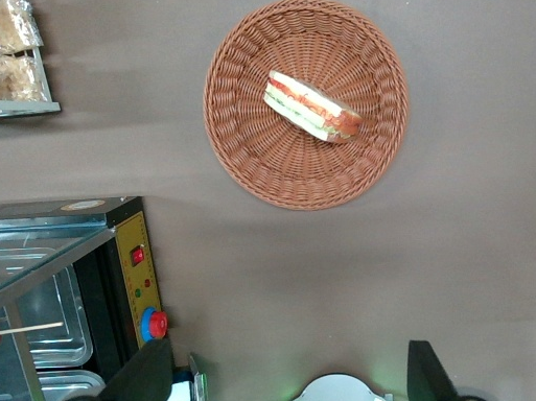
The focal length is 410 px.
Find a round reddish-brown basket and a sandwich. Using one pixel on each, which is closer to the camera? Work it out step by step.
Round reddish-brown basket: at (247, 160), depth ~ 62.8 cm
Sandwich: at (310, 107), depth ~ 52.7 cm
Depths: 52.7 < 62.8
Answer: sandwich
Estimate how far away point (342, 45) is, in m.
0.59
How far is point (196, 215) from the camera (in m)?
0.68
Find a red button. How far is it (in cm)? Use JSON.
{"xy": [158, 325], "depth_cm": 64.8}
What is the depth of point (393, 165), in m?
0.65
